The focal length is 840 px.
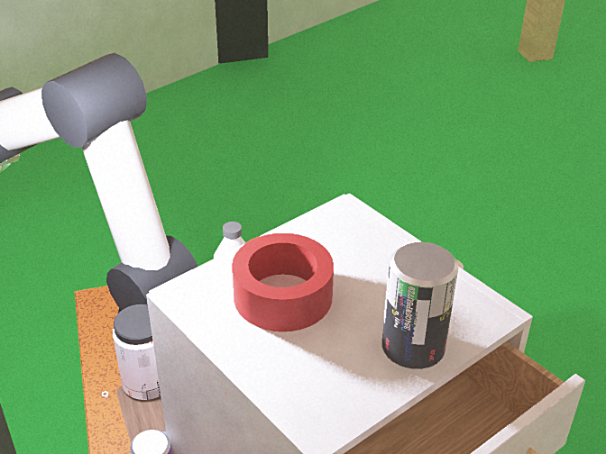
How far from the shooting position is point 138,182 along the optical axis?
4.208ft

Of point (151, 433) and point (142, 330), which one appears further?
point (142, 330)

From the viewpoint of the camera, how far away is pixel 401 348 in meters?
0.86

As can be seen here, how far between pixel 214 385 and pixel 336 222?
0.28m

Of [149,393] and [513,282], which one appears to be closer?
[149,393]

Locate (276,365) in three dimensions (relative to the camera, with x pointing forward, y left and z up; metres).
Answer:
(0.877, 0.028, -0.144)

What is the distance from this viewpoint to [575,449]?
7.250ft

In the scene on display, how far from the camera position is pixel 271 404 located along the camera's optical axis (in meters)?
0.84

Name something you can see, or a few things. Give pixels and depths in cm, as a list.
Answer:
- jar (136,352): 125.1 cm
- can (418,304): 81.4 cm

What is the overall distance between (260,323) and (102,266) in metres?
1.94

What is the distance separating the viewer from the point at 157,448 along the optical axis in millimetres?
1091

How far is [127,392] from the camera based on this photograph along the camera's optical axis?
4.333ft

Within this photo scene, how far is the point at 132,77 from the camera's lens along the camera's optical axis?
1231mm

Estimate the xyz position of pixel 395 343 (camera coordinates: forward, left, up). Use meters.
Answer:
(0.859, -0.093, -0.118)

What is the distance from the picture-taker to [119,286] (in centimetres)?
135.8

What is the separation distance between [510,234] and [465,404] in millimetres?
1990

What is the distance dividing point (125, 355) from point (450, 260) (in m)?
0.62

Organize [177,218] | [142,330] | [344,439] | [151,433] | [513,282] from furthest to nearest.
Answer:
[177,218]
[513,282]
[142,330]
[151,433]
[344,439]
